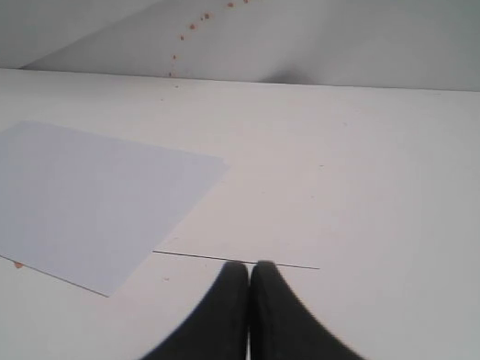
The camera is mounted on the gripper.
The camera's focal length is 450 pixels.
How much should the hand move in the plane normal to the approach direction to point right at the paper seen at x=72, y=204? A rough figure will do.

Left: 0.16 metres, down: 0.09 metres.

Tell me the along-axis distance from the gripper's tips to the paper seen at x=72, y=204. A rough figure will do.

0.31 metres.

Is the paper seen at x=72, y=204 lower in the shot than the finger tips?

No.

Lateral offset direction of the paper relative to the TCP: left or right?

Left.

